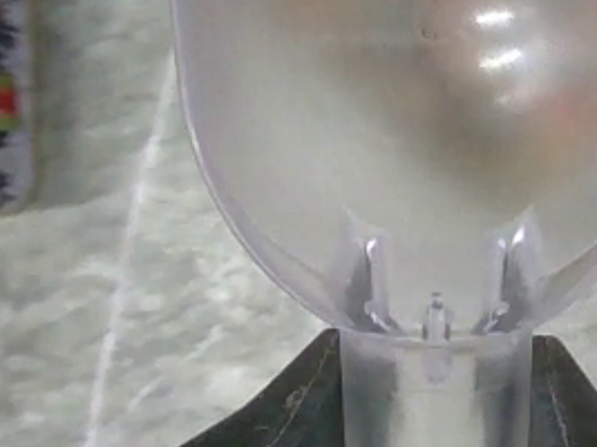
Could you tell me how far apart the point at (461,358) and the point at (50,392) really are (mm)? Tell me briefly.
approx 279 millimetres
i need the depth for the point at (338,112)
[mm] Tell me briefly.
108 millimetres or so.
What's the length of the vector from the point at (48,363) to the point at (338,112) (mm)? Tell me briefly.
Just about 282 millimetres.
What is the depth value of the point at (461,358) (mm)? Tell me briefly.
113 millimetres from the camera.
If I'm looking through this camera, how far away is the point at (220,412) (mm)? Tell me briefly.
I'd say 346 millimetres.
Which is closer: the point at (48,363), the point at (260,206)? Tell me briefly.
The point at (260,206) is nearer the lens.
